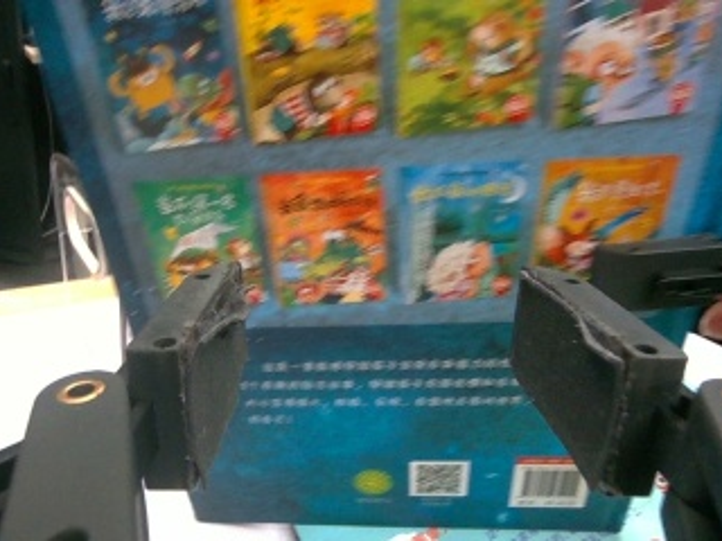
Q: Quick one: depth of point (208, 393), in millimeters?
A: 79 millimeters.
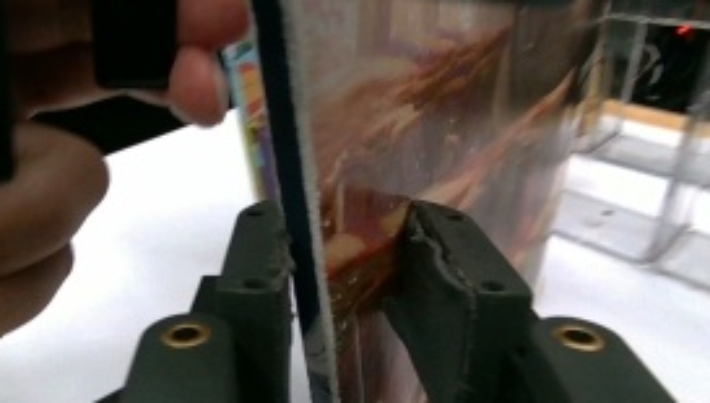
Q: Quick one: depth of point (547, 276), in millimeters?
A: 301 millimeters.
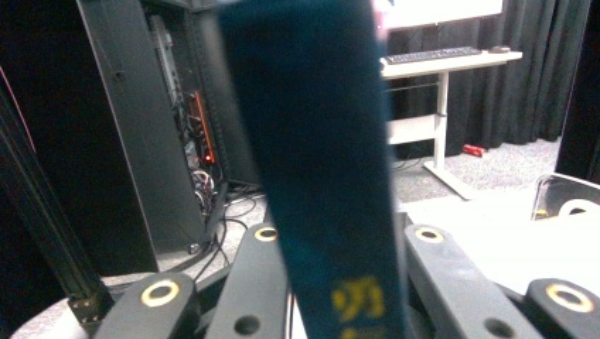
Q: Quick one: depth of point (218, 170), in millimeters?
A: 1941 millimeters.
